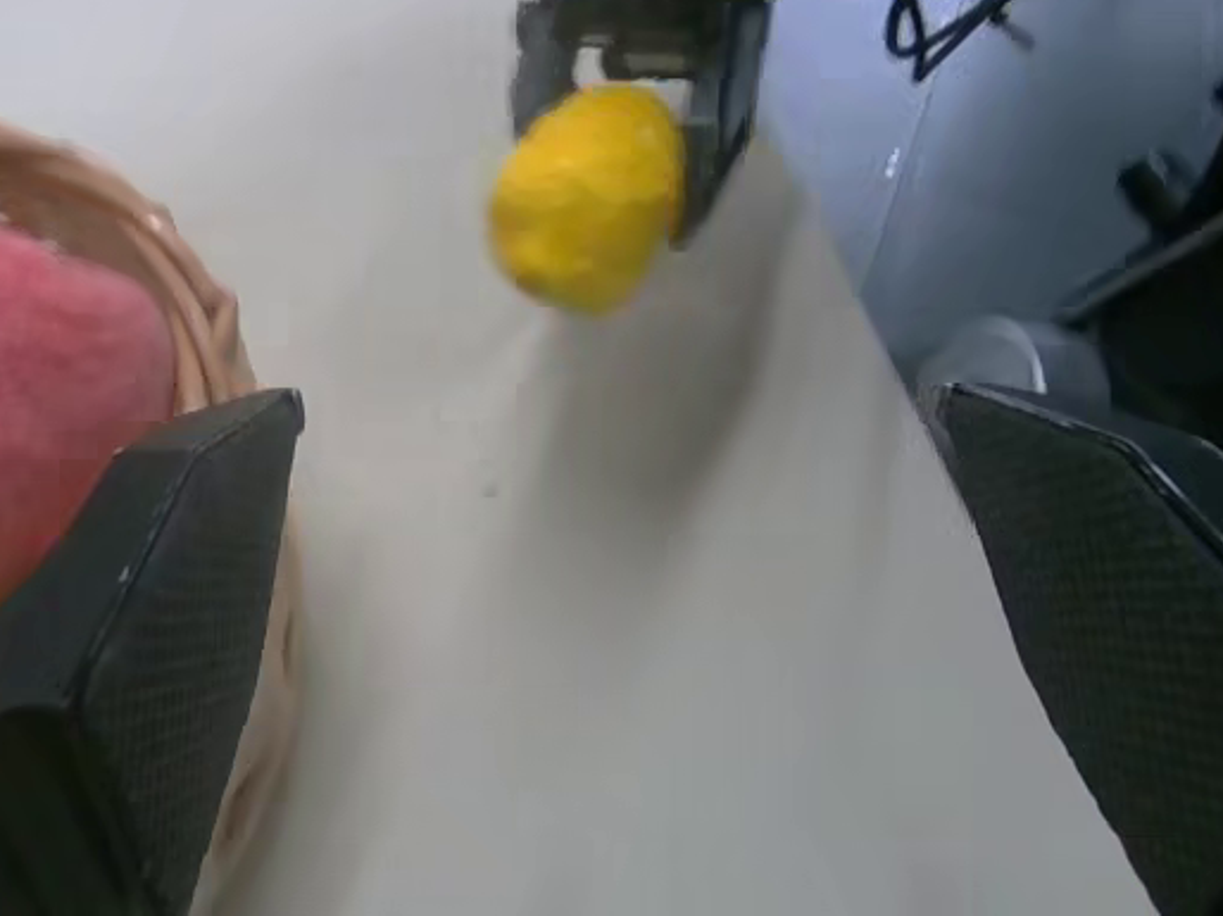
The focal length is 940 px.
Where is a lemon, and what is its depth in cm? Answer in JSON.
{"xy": [588, 201], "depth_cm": 21.0}
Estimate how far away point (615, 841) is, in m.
0.213
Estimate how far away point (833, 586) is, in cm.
25.6
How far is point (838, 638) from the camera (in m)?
0.246
